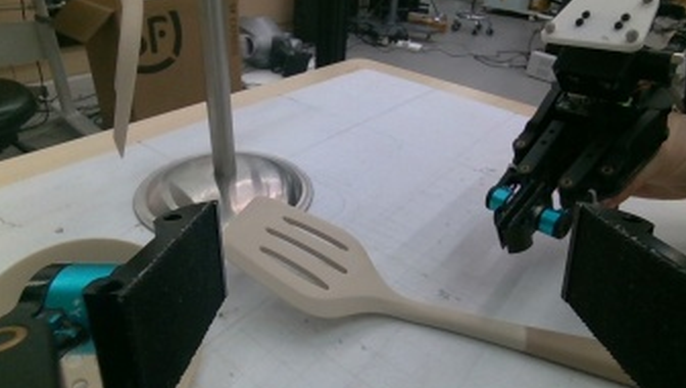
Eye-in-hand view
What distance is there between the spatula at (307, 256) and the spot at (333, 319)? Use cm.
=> 4.3 centimetres
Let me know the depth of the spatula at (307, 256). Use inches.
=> 10.9 inches
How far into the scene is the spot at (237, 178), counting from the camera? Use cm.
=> 39.3 centimetres
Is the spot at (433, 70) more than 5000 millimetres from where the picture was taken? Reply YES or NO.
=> NO
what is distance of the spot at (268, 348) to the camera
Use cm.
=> 25.3 centimetres
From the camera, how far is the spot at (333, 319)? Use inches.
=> 10.8 inches
